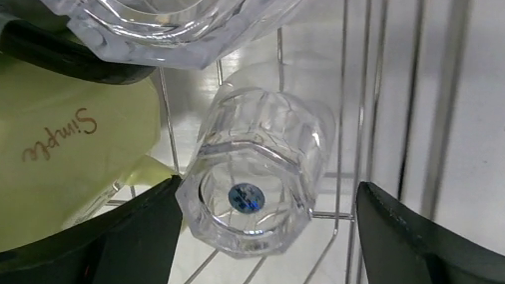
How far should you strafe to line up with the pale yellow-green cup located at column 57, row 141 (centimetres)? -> Left: 7.3 centimetres
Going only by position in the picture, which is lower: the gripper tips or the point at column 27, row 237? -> The point at column 27, row 237
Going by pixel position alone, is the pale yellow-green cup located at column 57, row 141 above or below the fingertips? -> Above
